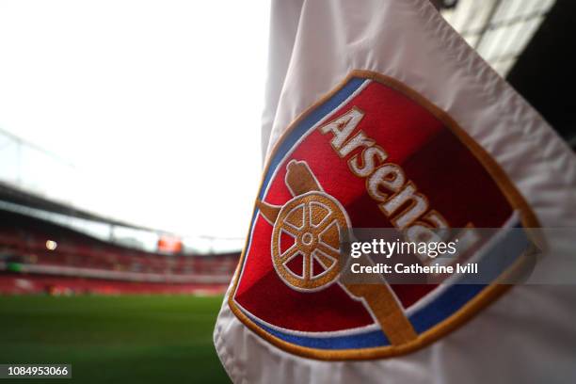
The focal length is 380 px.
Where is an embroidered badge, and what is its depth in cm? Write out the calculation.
Pixel: (364, 189)
Edges: (282, 347), (440, 110)
Apparent size = √((440 - 282)² + (347 - 110)²) = 285 px
Real size ≈ 19.0 cm
Distance from the camera = focal length × real size / apparent size = 380 × 19.0 / 285 = 25.3 cm
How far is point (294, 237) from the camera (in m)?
0.278
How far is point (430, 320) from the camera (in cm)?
22.0
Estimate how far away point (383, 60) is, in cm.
27.3
